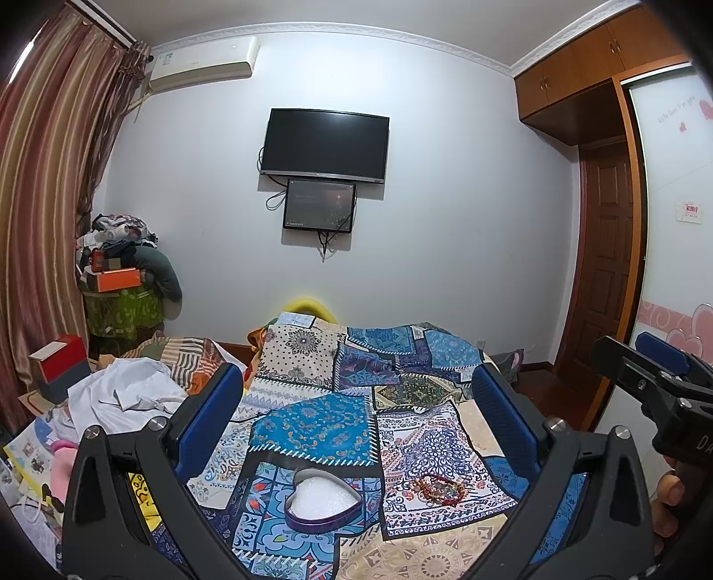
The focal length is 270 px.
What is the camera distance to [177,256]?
151.7cm

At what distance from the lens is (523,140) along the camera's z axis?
5.322 feet

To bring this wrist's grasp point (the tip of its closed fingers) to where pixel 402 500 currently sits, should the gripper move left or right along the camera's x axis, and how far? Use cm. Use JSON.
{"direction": "right", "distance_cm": 5.8}

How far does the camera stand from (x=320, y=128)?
142.5 cm

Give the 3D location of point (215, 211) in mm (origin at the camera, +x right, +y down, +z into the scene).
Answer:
(-888, -476, 1505)

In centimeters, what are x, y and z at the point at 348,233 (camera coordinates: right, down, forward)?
(-5.4, -31.8, 157.5)

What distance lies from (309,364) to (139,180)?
1.830 m

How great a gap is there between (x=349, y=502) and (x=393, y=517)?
0.066 meters

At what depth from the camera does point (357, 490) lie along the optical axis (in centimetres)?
32.2

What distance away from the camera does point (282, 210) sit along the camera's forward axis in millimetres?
1557

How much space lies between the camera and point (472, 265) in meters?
1.746

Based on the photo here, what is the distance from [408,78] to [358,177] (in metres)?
0.878

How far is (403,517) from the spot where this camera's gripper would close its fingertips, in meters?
0.268

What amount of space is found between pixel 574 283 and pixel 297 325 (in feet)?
7.229

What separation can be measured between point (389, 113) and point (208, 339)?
5.432 feet

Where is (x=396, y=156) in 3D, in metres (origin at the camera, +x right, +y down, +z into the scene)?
(0.245, -0.818, 1.566)

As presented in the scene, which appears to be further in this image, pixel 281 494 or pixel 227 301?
pixel 227 301

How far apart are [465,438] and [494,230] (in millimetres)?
1664

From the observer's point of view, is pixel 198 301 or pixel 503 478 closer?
pixel 503 478

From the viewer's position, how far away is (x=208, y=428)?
0.077 meters

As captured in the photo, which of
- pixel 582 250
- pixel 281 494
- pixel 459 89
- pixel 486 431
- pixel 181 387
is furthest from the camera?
pixel 582 250

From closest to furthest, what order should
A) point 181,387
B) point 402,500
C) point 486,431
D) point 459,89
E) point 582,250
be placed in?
point 402,500
point 486,431
point 181,387
point 459,89
point 582,250

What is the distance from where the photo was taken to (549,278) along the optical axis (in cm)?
184.2

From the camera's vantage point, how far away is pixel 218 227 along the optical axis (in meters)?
1.525

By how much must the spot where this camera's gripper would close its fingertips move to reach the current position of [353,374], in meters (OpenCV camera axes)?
(-0.013, 0.231, 0.685)

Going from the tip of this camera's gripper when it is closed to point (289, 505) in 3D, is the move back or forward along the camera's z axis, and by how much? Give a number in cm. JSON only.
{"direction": "forward", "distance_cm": 12.5}

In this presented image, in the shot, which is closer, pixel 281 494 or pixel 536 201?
pixel 281 494
